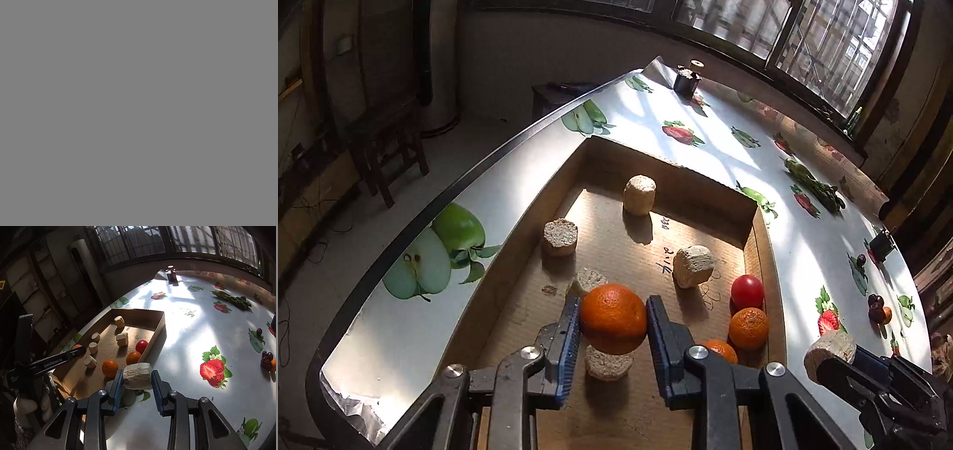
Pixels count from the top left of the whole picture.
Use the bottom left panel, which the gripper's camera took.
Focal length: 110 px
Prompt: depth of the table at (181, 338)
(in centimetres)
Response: about 23.0 centimetres

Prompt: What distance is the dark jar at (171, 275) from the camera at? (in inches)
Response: about 19.5 inches

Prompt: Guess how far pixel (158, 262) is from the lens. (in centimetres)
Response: about 99.4 centimetres

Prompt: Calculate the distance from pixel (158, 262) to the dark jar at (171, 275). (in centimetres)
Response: about 80.1 centimetres

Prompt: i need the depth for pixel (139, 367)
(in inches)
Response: about 4.7 inches

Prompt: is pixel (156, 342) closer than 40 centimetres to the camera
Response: yes

